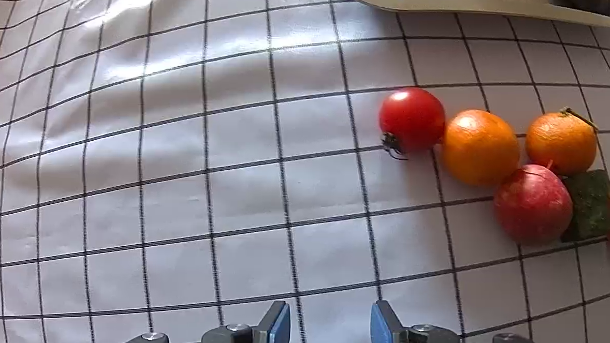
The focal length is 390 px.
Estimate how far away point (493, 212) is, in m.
0.202
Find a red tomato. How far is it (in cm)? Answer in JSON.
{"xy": [411, 119], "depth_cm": 18.2}
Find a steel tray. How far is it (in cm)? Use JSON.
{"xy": [484, 6], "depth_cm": 18.8}
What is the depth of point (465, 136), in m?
0.174
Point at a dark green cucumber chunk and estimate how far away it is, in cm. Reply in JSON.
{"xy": [588, 204], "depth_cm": 17.0}
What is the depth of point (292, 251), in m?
0.196
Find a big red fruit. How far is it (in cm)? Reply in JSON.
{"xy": [532, 204], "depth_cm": 16.9}
